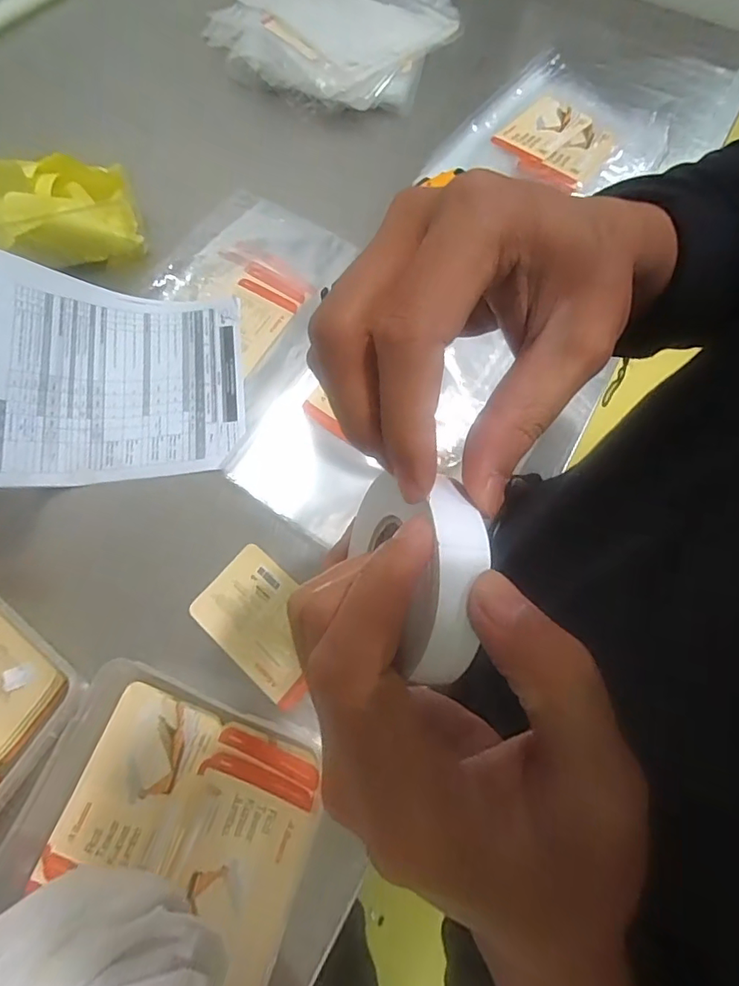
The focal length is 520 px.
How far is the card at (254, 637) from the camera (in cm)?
47.4
